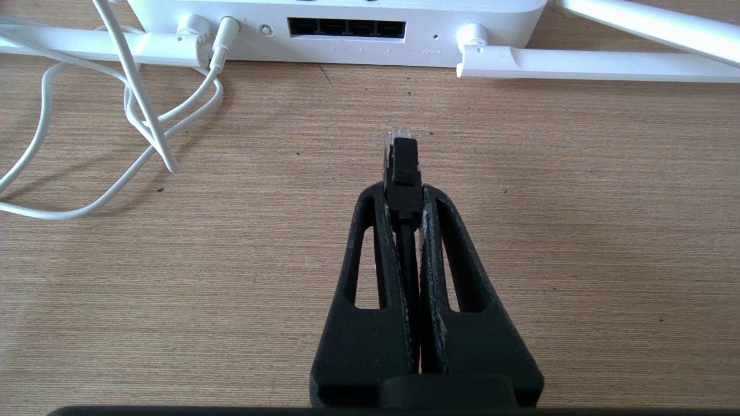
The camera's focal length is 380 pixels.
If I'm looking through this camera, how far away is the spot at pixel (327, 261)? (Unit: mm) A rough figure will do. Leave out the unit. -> 143
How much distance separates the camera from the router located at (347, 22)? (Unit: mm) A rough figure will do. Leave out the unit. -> 172
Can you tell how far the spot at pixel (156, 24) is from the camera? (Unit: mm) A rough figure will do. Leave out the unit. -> 175
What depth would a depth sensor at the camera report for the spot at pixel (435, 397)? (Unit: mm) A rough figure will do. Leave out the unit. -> 58
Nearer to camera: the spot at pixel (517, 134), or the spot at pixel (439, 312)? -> spot at pixel (439, 312)
